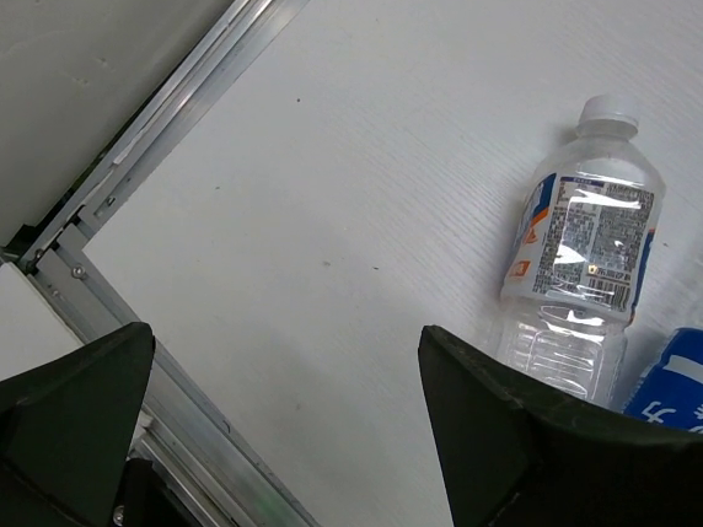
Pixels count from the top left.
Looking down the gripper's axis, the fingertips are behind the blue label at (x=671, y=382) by 4 centimetres.
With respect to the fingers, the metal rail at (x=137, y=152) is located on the left.
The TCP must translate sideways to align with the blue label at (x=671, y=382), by 20 centimetres to the right.
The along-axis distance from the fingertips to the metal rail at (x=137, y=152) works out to 26 centimetres.
